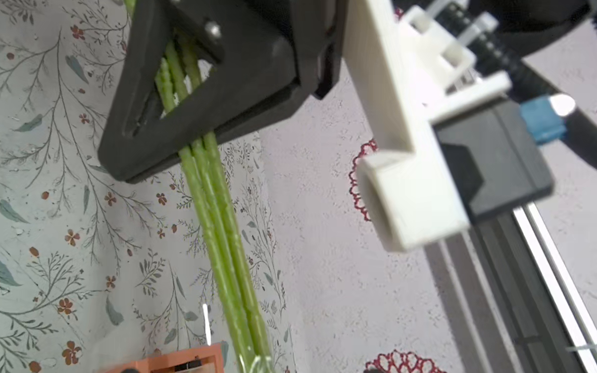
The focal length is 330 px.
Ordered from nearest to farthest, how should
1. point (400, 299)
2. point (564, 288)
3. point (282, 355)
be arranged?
point (564, 288), point (282, 355), point (400, 299)

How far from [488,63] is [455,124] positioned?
0.030 metres

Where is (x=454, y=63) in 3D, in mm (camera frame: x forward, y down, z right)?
(120, -38, 51)

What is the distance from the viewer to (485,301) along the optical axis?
0.560 meters

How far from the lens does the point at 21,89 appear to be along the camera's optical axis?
0.281m

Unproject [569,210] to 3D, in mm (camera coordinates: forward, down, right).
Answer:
(549, 36, 394)

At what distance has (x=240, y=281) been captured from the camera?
0.371ft

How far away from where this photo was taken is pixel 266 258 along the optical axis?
63.2 centimetres

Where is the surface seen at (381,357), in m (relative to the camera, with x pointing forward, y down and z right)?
(0.590, 0.279, 0.140)

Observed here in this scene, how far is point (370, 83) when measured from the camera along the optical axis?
4.72 inches

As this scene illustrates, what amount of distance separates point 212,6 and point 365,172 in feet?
0.236

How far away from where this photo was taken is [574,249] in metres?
0.533

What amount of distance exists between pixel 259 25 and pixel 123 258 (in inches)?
12.00

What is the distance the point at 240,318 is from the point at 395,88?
84 millimetres

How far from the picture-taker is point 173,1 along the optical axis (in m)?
0.112

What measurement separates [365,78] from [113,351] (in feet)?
1.016

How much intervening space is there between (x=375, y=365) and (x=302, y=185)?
0.357 metres

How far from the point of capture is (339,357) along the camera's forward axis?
24.19 inches

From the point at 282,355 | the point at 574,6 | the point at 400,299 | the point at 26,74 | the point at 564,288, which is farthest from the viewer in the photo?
the point at 400,299

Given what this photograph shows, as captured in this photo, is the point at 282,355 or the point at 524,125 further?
the point at 282,355

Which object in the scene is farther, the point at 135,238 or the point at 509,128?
the point at 135,238

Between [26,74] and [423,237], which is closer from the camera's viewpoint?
[423,237]

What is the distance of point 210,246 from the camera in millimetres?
115
